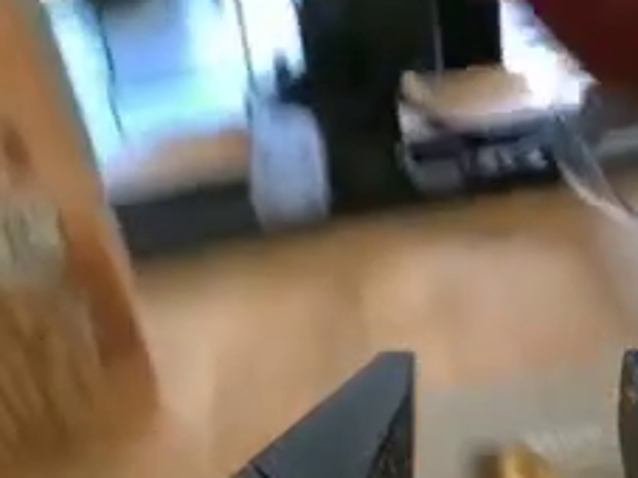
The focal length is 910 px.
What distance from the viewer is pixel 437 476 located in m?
0.474

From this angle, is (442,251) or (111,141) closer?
(442,251)

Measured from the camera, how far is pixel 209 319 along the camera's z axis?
2.000 feet

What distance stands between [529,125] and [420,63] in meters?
0.131

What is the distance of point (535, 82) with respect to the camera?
0.740 metres

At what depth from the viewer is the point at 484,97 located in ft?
2.428

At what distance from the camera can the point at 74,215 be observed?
47.9cm

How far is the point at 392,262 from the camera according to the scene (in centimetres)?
61.9

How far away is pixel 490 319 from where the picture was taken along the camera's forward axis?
56.0 cm

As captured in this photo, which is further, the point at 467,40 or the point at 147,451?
the point at 467,40

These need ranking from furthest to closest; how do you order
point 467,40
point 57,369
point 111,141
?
point 467,40
point 111,141
point 57,369

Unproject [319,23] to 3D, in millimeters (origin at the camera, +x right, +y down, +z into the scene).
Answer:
(2, -136, 577)

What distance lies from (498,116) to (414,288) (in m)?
0.183

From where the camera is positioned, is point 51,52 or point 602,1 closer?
point 602,1

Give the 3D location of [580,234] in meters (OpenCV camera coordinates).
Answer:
(0.180, -0.003, 0.607)

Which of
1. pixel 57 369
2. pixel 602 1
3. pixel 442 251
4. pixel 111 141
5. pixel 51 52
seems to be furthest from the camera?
pixel 111 141

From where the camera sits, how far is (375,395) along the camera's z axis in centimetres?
9.1

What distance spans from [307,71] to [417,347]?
196 mm

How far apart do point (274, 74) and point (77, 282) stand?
367mm

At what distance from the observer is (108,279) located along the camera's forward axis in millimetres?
506

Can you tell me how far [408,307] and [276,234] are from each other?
127 millimetres

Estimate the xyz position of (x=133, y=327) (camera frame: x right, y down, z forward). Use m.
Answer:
(-0.102, 0.049, 0.526)
